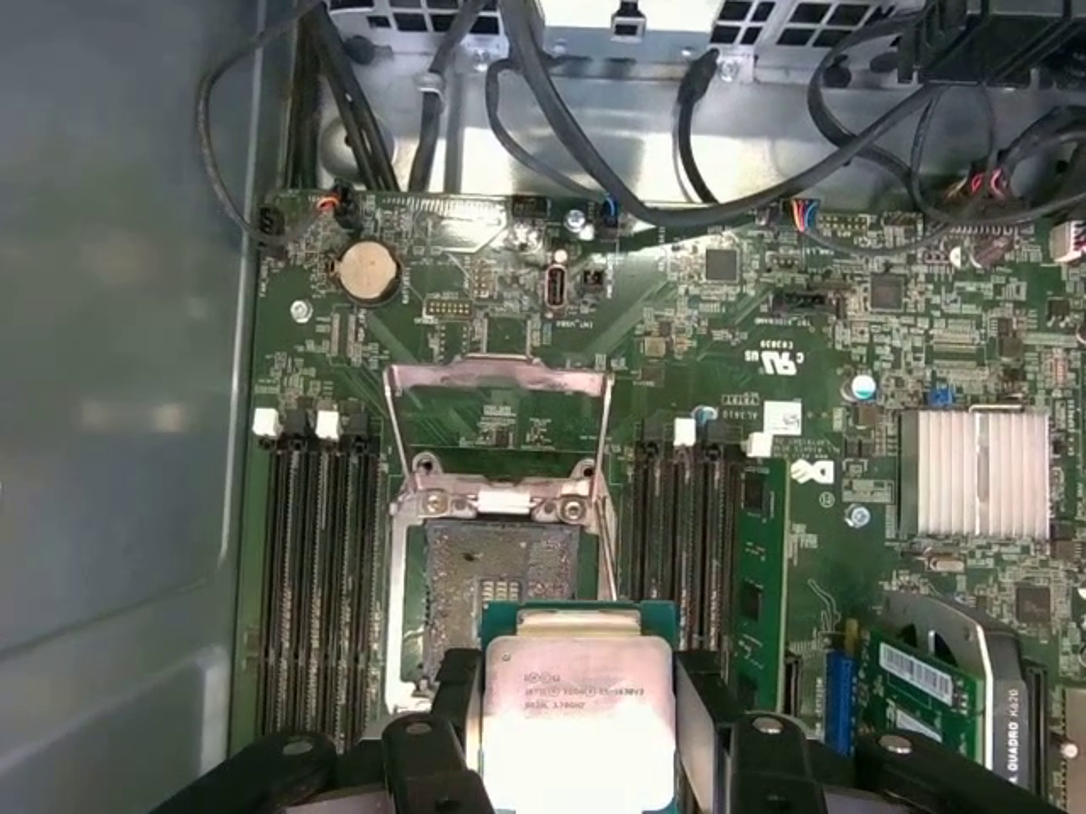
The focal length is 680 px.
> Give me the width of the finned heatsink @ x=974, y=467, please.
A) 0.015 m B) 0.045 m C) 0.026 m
B
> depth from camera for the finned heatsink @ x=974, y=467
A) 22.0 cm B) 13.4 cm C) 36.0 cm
A
